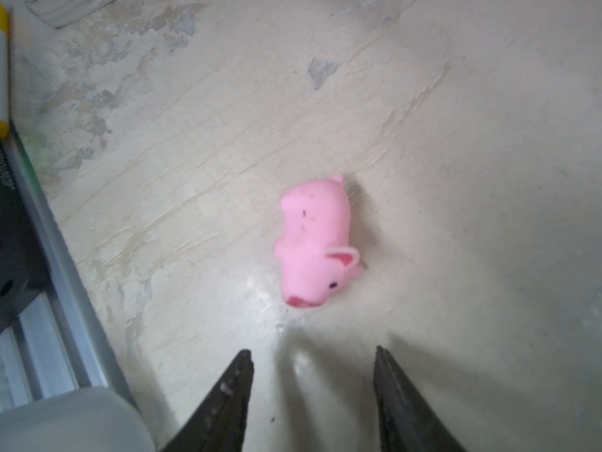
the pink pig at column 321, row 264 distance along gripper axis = 1 cm
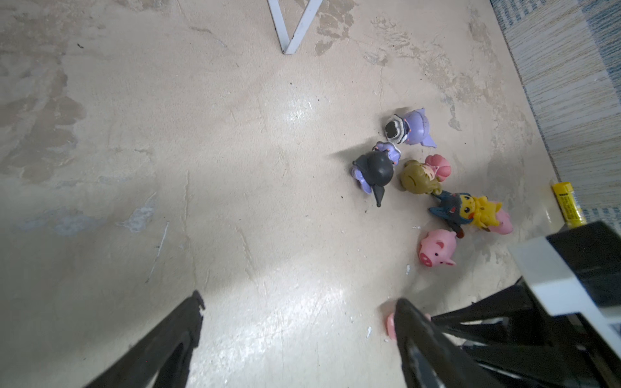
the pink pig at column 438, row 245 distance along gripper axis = 13 cm
